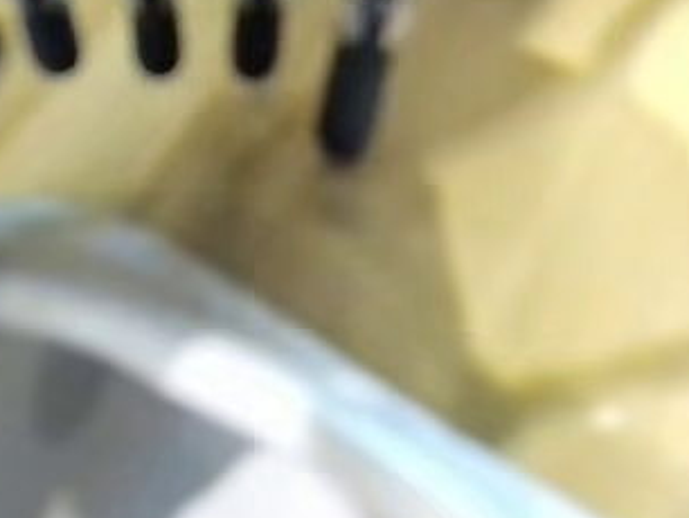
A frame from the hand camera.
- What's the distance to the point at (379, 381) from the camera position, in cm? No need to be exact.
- 14 cm.
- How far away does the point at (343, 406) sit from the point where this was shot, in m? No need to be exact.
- It's roughly 0.09 m from the lens.
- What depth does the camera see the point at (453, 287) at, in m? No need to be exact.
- The point at (453, 287) sits about 0.14 m away.
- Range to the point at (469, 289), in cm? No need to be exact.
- I'd estimate 14 cm.
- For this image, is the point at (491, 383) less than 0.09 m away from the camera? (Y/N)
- N.
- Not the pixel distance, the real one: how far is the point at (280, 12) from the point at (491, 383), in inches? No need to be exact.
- I get 3 in.
